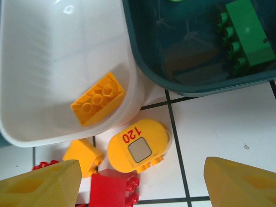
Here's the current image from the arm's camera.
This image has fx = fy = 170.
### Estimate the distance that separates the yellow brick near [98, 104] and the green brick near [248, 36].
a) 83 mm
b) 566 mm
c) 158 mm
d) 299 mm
c

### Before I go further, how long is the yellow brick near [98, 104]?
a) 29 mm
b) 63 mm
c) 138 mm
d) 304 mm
b

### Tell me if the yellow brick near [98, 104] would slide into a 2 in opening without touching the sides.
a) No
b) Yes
b

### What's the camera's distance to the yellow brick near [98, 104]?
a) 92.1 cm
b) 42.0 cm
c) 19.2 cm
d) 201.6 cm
c

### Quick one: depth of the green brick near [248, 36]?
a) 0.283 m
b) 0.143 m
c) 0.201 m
b

